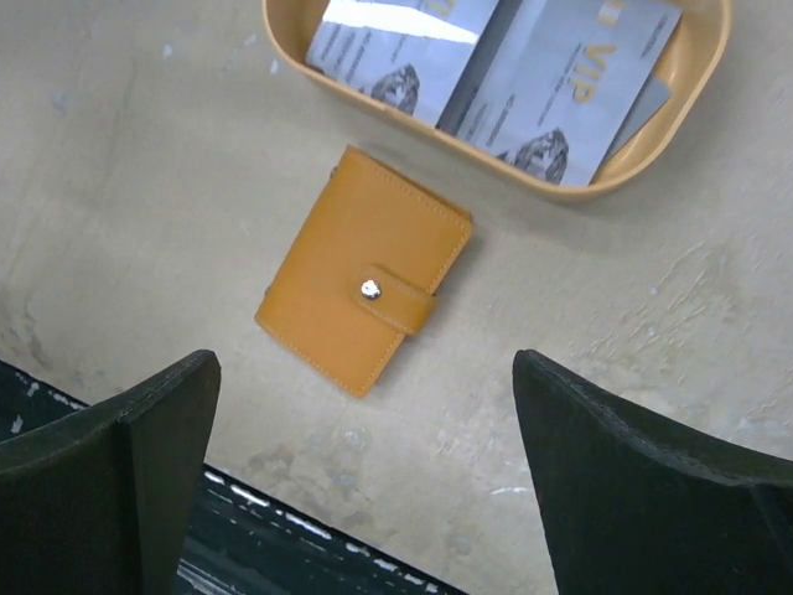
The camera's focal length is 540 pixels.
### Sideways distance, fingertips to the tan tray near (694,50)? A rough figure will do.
right 13 cm

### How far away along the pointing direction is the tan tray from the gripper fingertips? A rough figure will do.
13 cm

